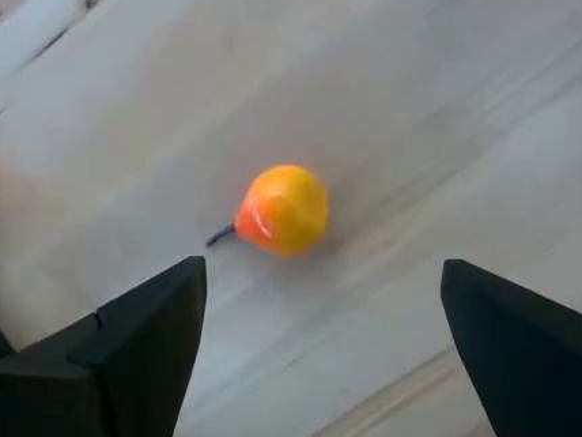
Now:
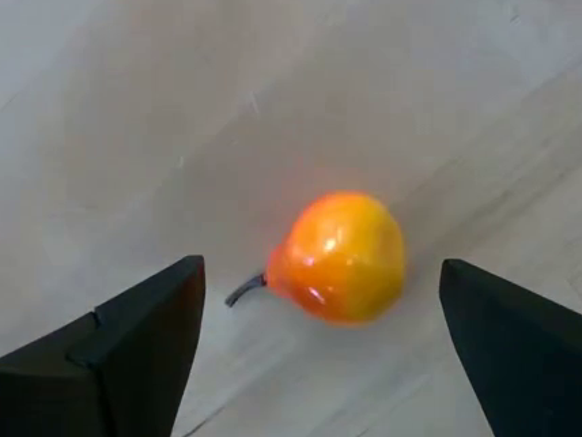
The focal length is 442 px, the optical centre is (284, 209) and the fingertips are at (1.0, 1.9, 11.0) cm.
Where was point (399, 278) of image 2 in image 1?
[321, 225]
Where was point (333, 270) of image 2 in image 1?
[277, 216]
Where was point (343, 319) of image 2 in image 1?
[281, 251]
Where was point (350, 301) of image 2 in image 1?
[287, 238]
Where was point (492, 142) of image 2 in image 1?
[400, 148]
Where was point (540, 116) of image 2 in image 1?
[434, 133]
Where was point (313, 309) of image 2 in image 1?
[262, 242]
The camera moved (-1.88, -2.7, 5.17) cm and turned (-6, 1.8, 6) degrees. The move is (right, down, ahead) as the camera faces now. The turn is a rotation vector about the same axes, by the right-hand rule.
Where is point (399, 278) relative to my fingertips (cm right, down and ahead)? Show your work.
In image 1: (321, 225)
Lens distortion: small
Without the rotation = (321, 225) rotated by (6, -1.8, -6) degrees = (306, 176)
Parallax in y = 176 − 278 = -102 px
Pixels from centre = 176 − 209 = -33 px
Depth = (focal length × move down − pixels from centre × move ahead) ÷ parallax = (442 × (-2.7) − (-33) × 5.17) ÷ (-102) = (-1193.4 − (-170.61)) ÷ (-102) = -1022.79 ÷ (-102) = 10.0 cm
Right of the camera = (x − centre x) × depth ÷ focal length = (399 − 284) × 10.0 ÷ 442 = 2.6 cm
Down from the camera = (y − centre y) × depth ÷ focal length = (278 − 209) × 10.0 ÷ 442 = 1.6 cm
From the fingertips = (right, down, depth) − fingertips = (2.6, 1.6, 10.0) − (1.0, 1.9, 11.0) = (1.6, -0.3, -1.0) cm
Would the fingertips close on that exact spot? yes
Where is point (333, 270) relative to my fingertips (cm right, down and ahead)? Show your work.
In image 1: (277, 216)
Lens distortion: small
Without the rotation = (277, 216) rotated by (6, -1.8, -6) degrees = (261, 171)
Parallax in y = 171 − 270 = -99 px
Pixels from centre = 171 − 209 = -38 px
Depth = (focal length × move down − pixels from centre × move ahead) ÷ parallax = (442 × (-2.7) − (-38) × 5.17) ÷ (-99) = (-1193.4 − (-196.46)) ÷ (-99) = -996.94 ÷ (-99) = 10.1 cm
Right of the camera = (x − centre x) × depth ÷ focal length = (333 − 284) × 10.1 ÷ 442 = 1.1 cm
Down from the camera = (y − centre y) × depth ÷ focal length = (270 − 209) × 10.1 ÷ 442 = 1.4 cm
From the fingertips = (right, down, depth) − fingertips = (1.1, 1.4, 10.1) − (1.0, 1.9, 11.0) = (0.1, -0.5, -0.9) cm
Would the fingertips close on that exact spot? yes
